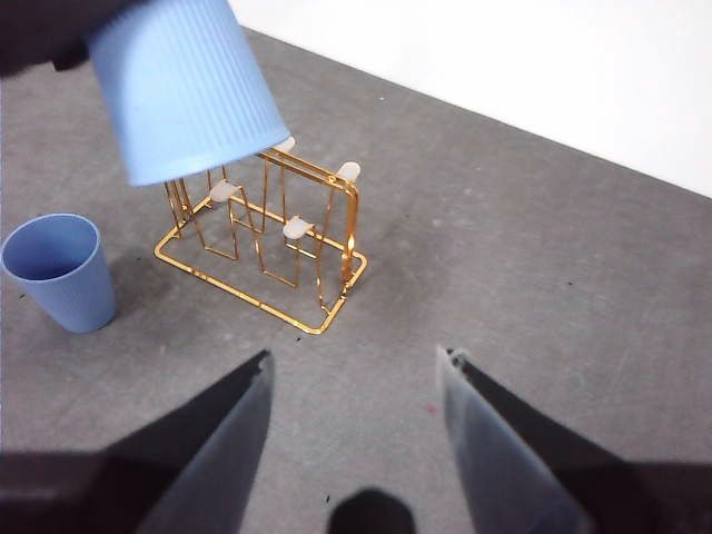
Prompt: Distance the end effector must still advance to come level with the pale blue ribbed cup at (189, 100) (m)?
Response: Approx. 0.099m

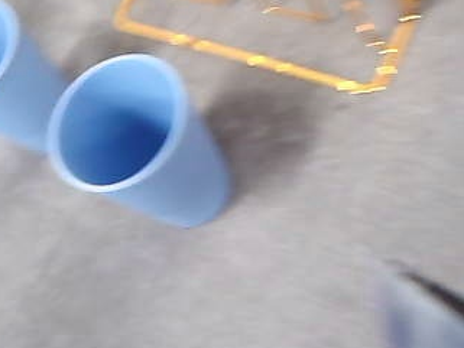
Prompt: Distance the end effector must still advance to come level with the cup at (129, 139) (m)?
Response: Approx. 0.277m

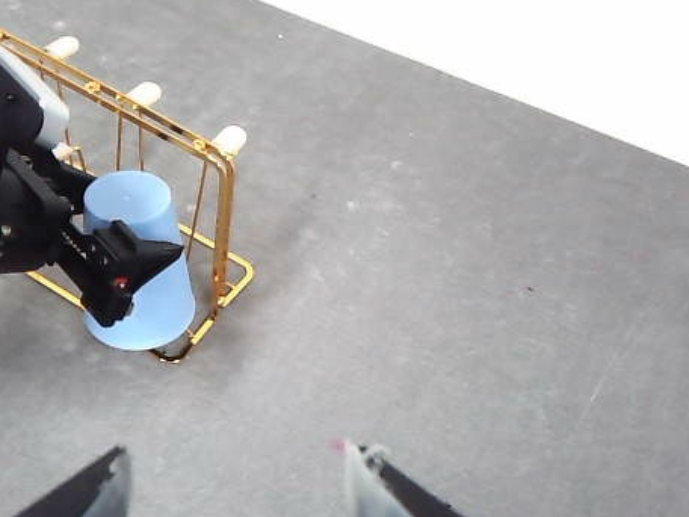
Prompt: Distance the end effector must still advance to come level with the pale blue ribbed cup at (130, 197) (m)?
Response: Approx. 0.300m

